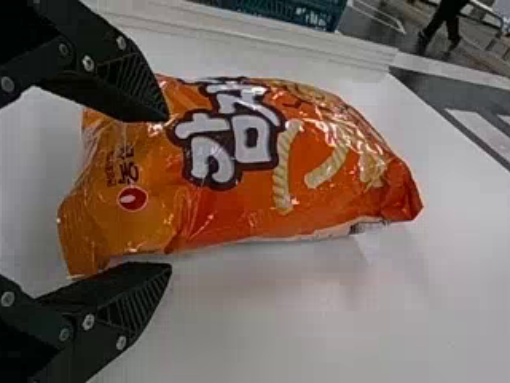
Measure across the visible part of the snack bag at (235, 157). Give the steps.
Physical span ≈ 19.4 cm
Opposite edges: (77, 183), (378, 135)
Span in the image = √((378 - 77)² + (183 - 135)²) = 305 px
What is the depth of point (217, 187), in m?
0.19
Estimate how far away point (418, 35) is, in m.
5.73
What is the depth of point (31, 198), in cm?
20.0
